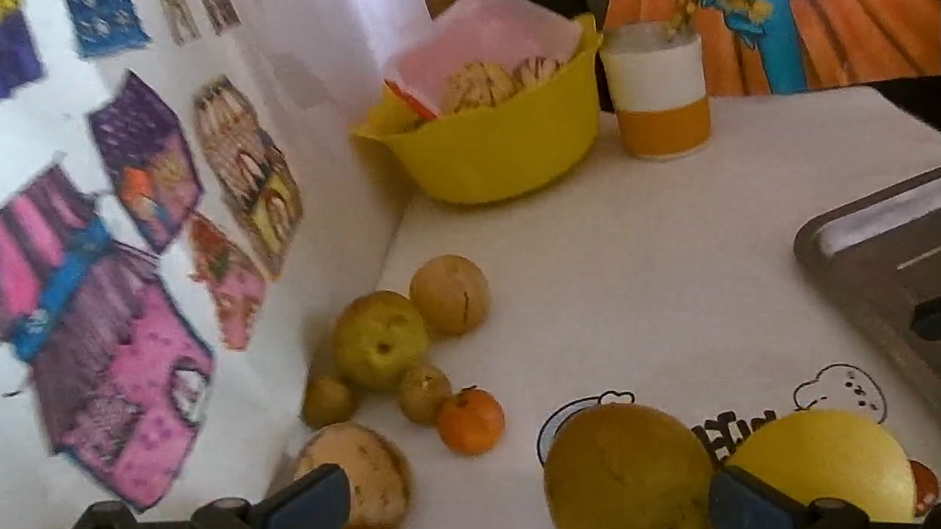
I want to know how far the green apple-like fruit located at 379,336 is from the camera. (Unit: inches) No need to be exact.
About 11 inches

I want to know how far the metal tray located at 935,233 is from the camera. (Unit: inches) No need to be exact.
About 11 inches

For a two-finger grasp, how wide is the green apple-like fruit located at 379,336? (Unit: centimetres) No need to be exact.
About 4 centimetres

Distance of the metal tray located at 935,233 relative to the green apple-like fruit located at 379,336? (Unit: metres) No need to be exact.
About 0.32 metres

